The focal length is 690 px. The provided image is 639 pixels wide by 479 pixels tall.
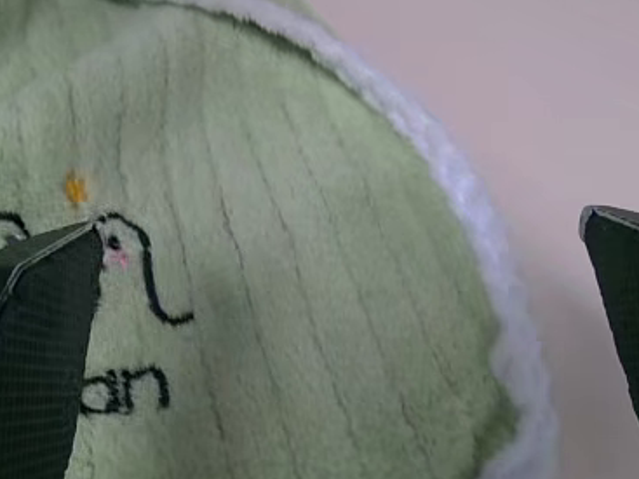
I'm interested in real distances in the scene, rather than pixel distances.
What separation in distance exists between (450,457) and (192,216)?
73 mm

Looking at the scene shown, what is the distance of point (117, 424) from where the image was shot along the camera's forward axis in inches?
5.01

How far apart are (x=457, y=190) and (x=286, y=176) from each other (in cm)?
4.1

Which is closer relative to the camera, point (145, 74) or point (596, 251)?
point (596, 251)

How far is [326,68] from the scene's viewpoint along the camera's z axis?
0.182 meters

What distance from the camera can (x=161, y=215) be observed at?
0.496 feet

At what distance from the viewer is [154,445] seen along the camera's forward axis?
0.126 metres

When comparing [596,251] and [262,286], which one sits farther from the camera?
[262,286]

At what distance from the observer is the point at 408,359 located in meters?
0.141

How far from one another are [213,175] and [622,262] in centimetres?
9.5

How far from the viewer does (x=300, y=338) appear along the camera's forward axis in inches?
5.57

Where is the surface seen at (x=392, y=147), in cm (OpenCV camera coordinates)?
(1.8, -2.3, 17.4)

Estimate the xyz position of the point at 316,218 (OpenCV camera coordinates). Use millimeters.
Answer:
(-1, -5, 157)

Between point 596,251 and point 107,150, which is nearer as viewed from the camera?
point 596,251

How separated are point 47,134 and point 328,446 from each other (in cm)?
8.5

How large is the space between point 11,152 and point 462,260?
0.099 meters

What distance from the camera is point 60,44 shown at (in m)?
0.175

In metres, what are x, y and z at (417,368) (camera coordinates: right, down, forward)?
(0.019, 0.026, 0.140)

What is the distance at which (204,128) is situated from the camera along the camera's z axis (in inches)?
6.58

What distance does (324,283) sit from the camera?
0.149 meters
